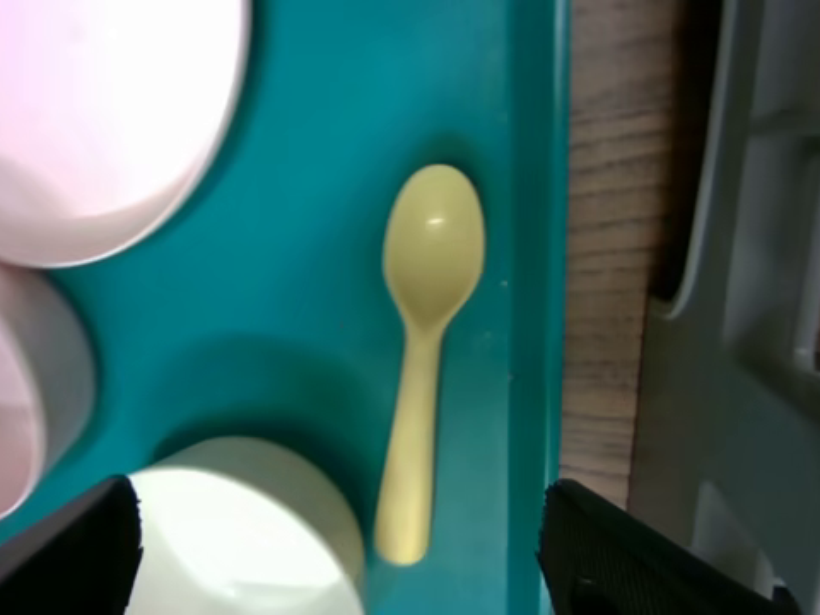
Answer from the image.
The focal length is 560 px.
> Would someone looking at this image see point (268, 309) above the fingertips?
yes
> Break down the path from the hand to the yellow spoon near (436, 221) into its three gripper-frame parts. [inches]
1.3 inches to the right / 0.8 inches up / 4.2 inches forward
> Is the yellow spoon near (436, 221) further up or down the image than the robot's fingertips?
up
